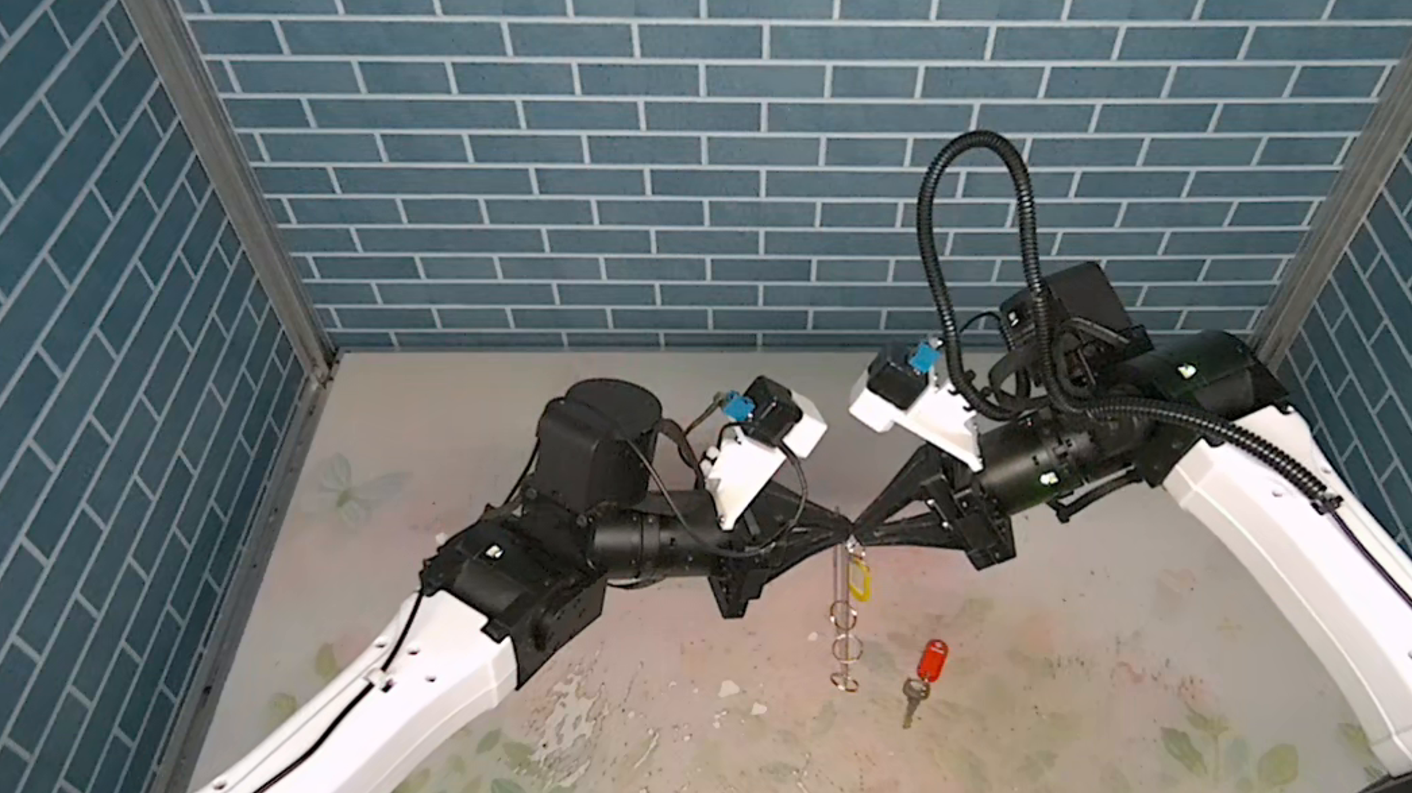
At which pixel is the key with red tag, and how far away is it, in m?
(930, 665), 0.965 m
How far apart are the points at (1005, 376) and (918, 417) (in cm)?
5.9
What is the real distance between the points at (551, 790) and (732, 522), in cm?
41.0
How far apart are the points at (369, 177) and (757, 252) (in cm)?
43.4
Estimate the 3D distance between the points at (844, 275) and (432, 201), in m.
0.475
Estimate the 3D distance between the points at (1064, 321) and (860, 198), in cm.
54.7
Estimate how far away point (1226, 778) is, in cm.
90.1
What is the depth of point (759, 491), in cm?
61.4
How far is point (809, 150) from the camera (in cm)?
104.7
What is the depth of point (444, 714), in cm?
50.0
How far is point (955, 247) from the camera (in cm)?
114.6
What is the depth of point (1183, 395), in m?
0.524
